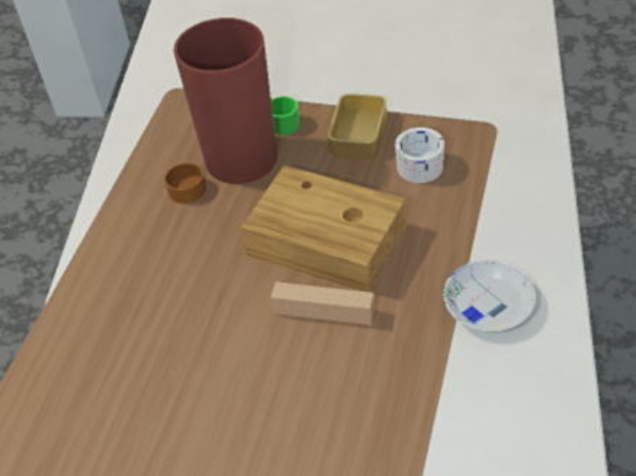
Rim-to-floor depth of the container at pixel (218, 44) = 0.143 metres
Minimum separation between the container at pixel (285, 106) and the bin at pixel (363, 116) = 0.041 metres
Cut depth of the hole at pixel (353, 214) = 0.010 metres
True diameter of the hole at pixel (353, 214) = 0.020 metres
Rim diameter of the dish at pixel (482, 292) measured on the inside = 0.079 metres
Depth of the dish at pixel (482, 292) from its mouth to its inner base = 0.011 metres
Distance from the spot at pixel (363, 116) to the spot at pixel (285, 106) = 0.088 metres
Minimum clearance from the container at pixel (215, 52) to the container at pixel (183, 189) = 0.010 metres
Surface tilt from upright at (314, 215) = 90°
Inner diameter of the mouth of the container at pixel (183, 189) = 0.038 metres
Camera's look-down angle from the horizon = 47°
